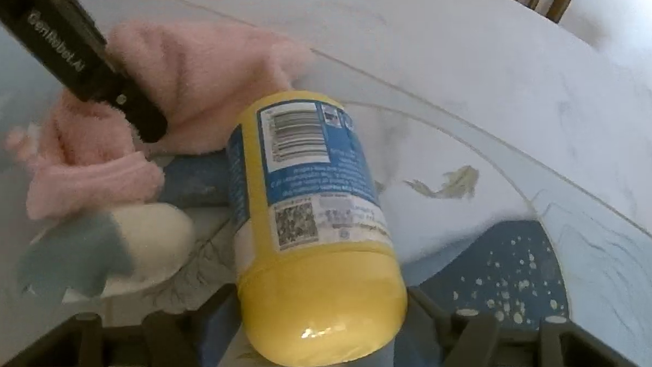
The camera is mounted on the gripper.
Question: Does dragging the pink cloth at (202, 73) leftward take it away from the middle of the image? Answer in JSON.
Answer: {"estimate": "yes"}

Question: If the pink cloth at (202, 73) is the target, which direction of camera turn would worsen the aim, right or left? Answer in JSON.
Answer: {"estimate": "right"}

